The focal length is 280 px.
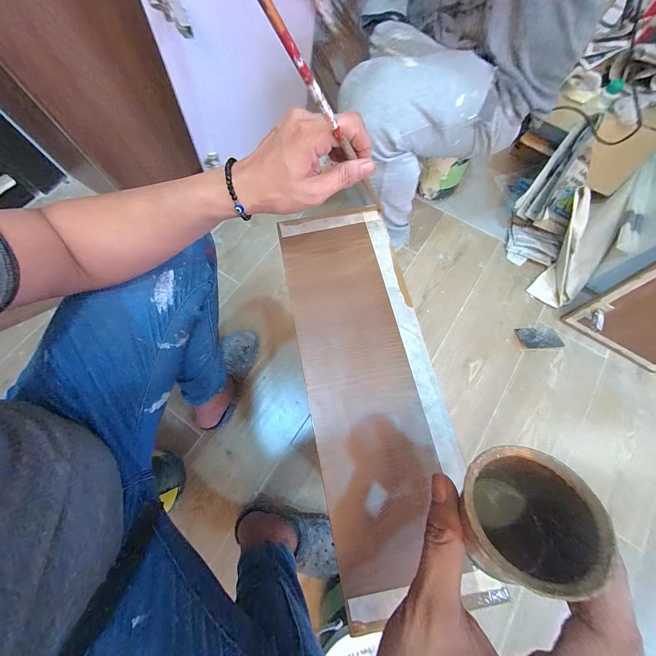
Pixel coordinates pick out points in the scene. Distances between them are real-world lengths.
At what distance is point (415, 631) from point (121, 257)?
1.322 feet

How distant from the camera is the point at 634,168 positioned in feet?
2.751

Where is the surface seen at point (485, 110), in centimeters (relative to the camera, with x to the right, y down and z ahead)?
(29.4, -40.7, 51.8)

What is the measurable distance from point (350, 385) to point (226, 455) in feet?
1.843

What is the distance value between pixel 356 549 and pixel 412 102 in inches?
24.16

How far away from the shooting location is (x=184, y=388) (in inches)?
22.61

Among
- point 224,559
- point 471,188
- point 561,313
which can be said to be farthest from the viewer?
point 471,188

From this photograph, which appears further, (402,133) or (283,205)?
(402,133)

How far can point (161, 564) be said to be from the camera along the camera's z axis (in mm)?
333

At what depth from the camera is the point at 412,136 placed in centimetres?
48.9

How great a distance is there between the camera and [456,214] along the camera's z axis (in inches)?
37.42

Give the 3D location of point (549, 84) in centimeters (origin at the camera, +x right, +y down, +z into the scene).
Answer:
(44.2, -48.5, 55.3)

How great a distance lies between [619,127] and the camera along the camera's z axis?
0.777 metres

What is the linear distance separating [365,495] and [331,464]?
1.77 inches

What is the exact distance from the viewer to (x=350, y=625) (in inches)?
9.49

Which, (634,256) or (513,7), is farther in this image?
(634,256)

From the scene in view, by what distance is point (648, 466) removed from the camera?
2.270 ft

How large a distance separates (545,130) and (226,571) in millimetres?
1461

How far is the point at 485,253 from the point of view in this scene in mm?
896

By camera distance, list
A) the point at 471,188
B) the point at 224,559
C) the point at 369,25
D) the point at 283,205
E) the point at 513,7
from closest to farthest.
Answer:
the point at 283,205
the point at 513,7
the point at 369,25
the point at 224,559
the point at 471,188

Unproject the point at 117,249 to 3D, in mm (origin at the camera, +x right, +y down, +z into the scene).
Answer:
(-234, -87, 308)

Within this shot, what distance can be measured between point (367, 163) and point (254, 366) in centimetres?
62.8

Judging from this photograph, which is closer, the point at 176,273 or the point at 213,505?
the point at 176,273
